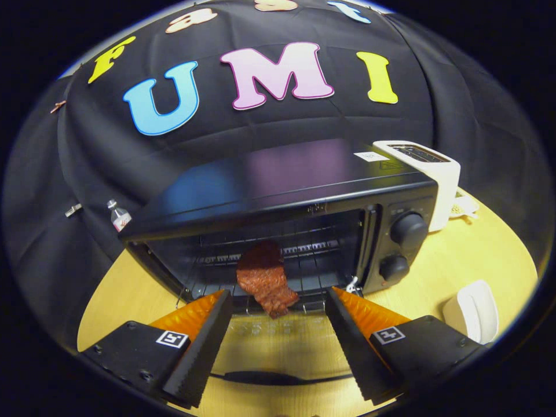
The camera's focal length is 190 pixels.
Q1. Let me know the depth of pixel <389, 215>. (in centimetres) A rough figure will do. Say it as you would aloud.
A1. Fourteen centimetres

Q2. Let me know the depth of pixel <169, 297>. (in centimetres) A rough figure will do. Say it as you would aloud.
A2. Twenty-eight centimetres

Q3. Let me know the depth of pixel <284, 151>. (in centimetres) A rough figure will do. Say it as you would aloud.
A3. Twenty-eight centimetres

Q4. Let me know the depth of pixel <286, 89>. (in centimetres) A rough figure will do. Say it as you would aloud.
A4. Fifty-two centimetres

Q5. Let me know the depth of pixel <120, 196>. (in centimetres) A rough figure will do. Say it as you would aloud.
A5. Sixty centimetres

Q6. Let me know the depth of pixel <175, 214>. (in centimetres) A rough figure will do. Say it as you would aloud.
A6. Sixteen centimetres

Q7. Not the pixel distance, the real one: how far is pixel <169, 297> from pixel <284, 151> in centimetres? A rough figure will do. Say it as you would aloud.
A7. Thirty-six centimetres

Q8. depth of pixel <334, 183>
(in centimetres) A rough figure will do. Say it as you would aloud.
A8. Fifteen centimetres

